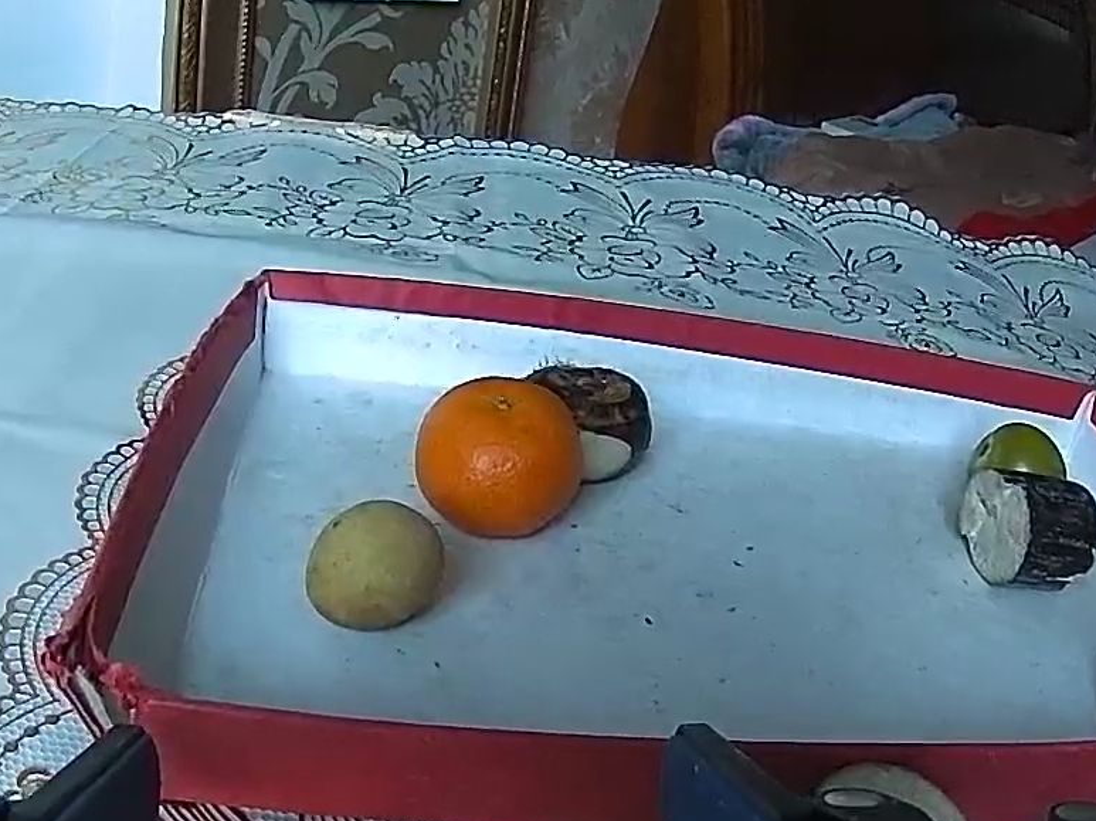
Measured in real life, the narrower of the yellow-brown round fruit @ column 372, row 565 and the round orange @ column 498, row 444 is the yellow-brown round fruit.
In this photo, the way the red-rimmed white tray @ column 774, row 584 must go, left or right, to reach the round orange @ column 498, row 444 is left.
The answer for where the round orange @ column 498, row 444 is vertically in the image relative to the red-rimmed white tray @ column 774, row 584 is up.
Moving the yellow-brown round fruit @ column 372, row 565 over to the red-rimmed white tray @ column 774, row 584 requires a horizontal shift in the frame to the right.
